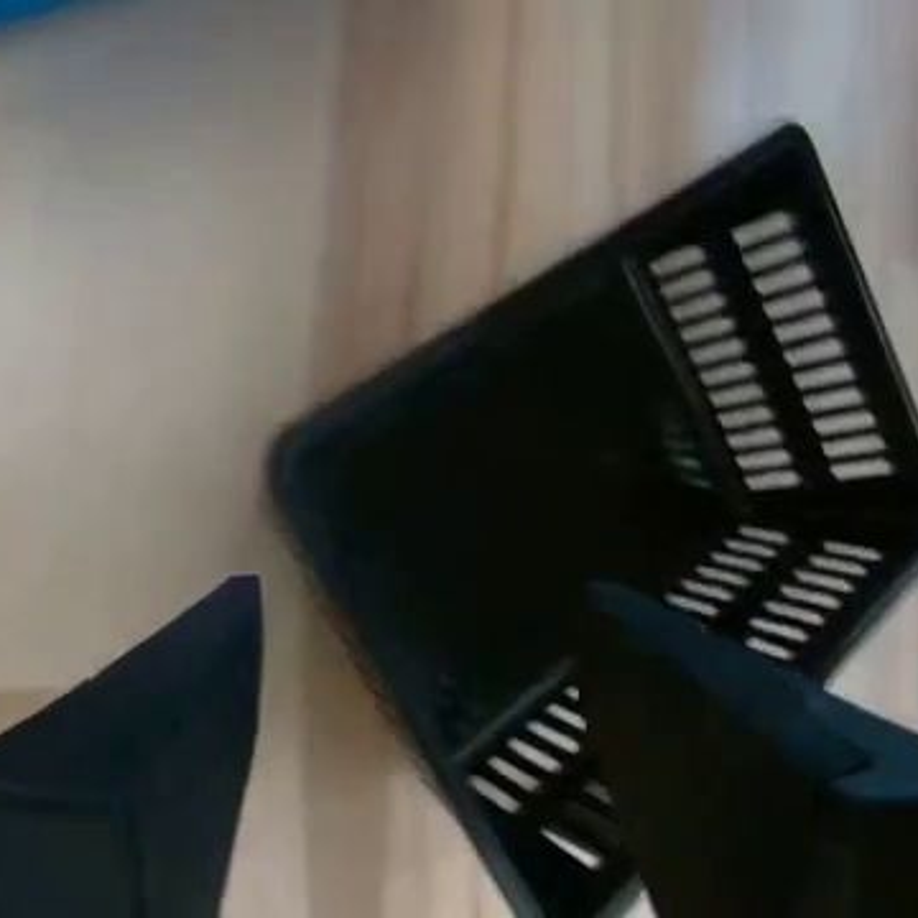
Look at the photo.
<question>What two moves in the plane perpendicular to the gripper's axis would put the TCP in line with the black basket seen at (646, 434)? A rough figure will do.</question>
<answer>8 cm right / 2 cm down</answer>
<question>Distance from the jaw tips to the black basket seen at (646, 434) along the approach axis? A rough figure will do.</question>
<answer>13 cm</answer>
